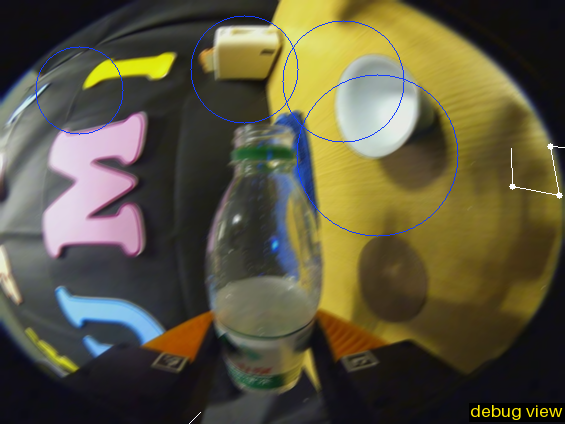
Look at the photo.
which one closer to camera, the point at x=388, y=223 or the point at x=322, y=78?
The point at x=388, y=223
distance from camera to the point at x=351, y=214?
23.8 centimeters
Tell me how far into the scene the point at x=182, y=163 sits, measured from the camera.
39.3 centimeters
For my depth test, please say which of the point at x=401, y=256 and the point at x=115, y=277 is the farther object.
The point at x=115, y=277
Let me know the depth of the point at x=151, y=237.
35.6 centimeters
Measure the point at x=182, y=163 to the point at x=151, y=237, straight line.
19.3 centimeters
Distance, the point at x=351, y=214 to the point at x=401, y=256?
9.1 centimeters
